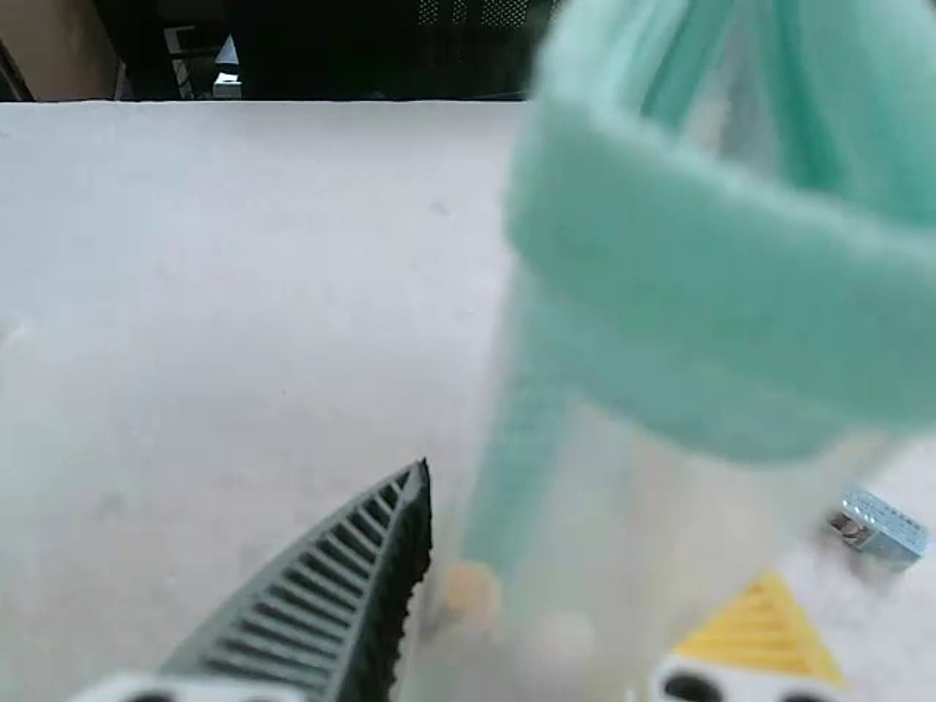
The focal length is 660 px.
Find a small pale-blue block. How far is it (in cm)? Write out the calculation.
Pixel: (878, 524)
Edge pixels: (865, 555), (894, 507)
Size in the image = √((894 - 865)² + (555 - 507)²) = 56 px
True size ≈ 2.2 cm
Distance from the camera = focal length × true size / size in the image = 660 × 2.2 / 56 = 25.9 cm
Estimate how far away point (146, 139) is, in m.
0.39
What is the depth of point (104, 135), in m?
0.39
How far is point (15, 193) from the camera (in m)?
0.35
